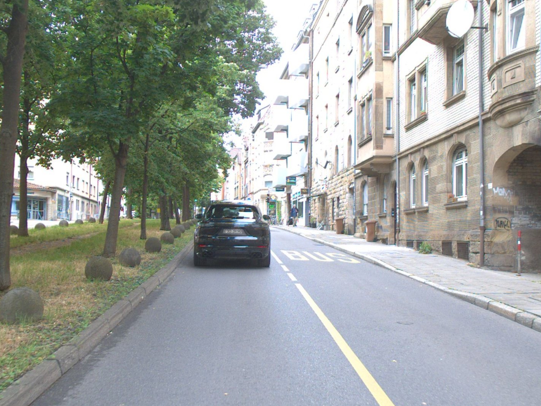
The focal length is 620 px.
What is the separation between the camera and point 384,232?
2762 cm

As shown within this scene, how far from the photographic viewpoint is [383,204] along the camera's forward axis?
28.2 metres

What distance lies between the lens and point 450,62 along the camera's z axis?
19829 mm

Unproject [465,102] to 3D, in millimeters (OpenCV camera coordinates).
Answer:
(5805, -2833, 18265)

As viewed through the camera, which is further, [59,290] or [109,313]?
[59,290]

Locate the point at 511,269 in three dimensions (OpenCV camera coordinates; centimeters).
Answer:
(633, 166, 1618)

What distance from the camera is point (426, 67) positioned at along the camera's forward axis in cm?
2223

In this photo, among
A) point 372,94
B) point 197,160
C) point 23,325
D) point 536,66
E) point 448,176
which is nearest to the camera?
point 23,325

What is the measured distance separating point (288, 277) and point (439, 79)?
33.3 ft

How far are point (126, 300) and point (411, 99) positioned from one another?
1767 centimetres

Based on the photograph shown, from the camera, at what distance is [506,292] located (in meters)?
11.2

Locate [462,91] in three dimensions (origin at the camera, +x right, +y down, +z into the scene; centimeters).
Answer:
(571, -315, 1830)

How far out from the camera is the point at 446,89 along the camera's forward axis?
19916mm

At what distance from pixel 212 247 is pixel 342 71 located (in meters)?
26.7

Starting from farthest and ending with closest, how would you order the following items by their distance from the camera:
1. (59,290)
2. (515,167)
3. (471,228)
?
(471,228), (515,167), (59,290)

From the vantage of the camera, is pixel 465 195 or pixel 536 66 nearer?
pixel 536 66

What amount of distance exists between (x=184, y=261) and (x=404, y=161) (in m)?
11.1

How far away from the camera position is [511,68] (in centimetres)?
1477

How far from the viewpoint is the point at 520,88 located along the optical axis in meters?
14.5

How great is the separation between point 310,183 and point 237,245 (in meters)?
36.1

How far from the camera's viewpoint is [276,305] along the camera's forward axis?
31.7 feet

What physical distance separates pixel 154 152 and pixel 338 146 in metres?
17.1

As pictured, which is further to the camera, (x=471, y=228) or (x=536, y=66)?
(x=471, y=228)
